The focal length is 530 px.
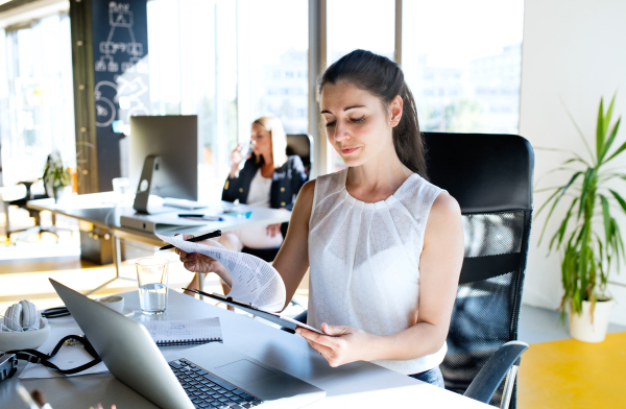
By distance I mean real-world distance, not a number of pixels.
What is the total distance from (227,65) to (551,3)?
3266 millimetres

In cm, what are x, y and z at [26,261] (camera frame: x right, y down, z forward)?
(-260, 52, 480)

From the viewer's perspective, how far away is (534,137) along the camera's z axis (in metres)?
3.39

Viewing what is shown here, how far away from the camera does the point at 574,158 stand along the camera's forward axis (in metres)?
3.21

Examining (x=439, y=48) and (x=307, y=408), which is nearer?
(x=307, y=408)

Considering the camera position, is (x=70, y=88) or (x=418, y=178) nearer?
(x=418, y=178)

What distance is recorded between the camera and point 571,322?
2992 mm

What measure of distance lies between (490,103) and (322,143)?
174 cm

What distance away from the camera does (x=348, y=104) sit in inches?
52.3

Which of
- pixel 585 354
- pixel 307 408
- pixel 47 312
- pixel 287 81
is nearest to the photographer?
pixel 307 408

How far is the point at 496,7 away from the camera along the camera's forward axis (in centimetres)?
354

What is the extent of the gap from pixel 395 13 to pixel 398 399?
12.3 ft

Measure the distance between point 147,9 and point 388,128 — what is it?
4.31 m

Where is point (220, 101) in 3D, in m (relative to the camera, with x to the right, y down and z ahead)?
(-0.99, -1.10, 5.66)

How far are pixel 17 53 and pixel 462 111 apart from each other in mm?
5284

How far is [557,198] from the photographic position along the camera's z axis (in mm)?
2959

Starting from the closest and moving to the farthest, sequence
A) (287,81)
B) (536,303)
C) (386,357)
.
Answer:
(386,357)
(536,303)
(287,81)

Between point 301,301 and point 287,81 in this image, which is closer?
point 301,301

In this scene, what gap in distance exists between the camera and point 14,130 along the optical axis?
6.21m

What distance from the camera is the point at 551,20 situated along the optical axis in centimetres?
324

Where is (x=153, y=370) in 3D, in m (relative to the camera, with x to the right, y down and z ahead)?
(-0.22, 0.23, 0.74)

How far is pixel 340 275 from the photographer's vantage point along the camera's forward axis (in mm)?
1352

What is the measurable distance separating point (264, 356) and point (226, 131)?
4.88 meters
